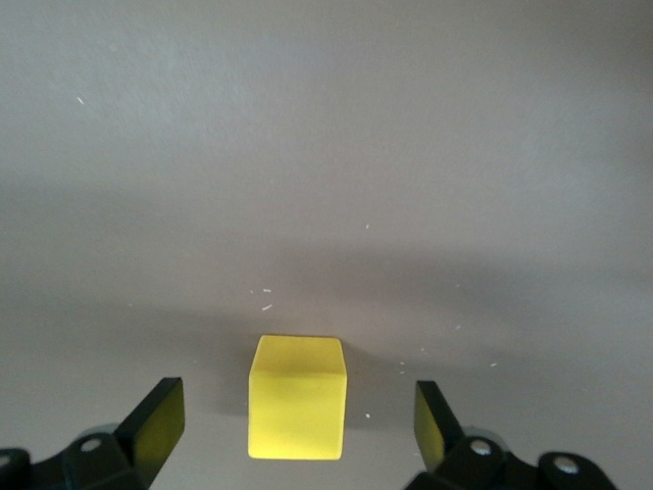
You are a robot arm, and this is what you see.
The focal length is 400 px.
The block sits 4.5 cm from the gripper's fingertips.
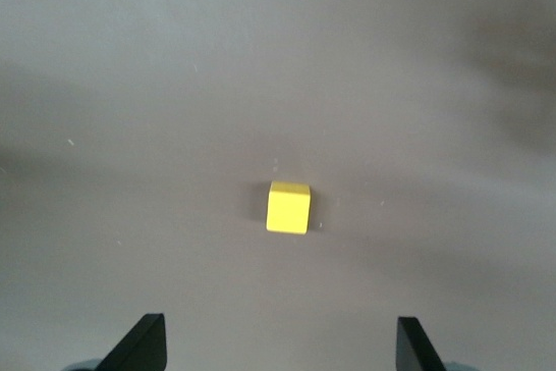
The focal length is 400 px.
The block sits 31.0 cm from the gripper's fingertips.
